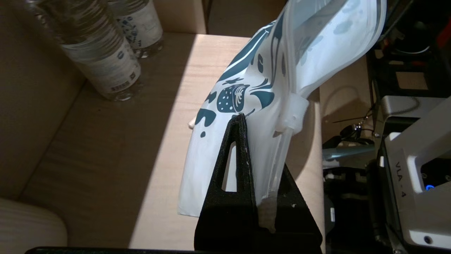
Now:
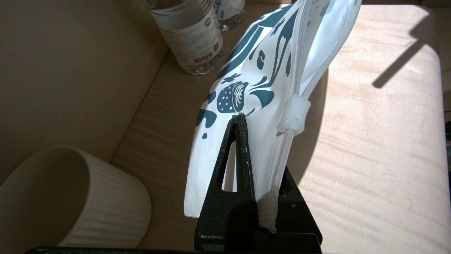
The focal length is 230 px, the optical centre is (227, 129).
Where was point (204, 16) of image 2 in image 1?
[116, 50]
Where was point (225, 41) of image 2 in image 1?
[144, 69]
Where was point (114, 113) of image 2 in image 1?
[23, 144]
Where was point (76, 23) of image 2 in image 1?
out of view
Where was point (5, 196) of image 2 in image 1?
out of view
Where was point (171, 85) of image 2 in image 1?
[91, 111]
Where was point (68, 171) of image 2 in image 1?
out of view
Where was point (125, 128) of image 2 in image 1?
[38, 158]
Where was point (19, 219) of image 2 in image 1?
out of view
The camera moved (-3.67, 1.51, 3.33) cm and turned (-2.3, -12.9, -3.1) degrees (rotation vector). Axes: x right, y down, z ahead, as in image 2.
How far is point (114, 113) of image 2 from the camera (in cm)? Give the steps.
In image 1: (23, 144)
Lens distortion: too large to triangulate
Depth by eye ~ 28.1 cm
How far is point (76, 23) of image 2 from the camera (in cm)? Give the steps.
In image 1: out of view, so can't triangulate
Depth by eye ~ 21.9 cm
